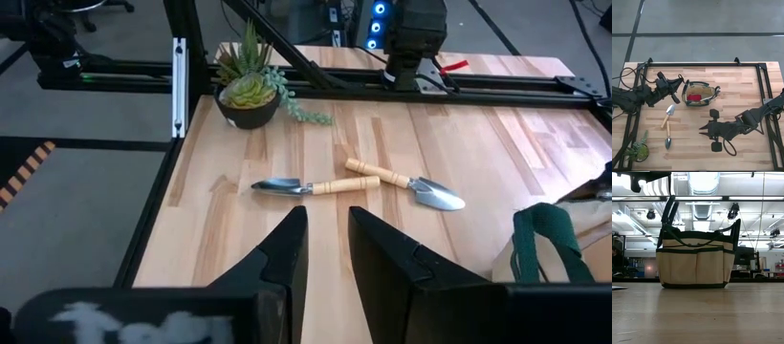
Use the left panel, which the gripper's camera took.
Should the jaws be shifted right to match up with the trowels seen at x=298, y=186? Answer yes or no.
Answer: No.
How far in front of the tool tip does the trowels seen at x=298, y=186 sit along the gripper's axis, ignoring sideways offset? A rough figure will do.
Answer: About 29cm along the axis.
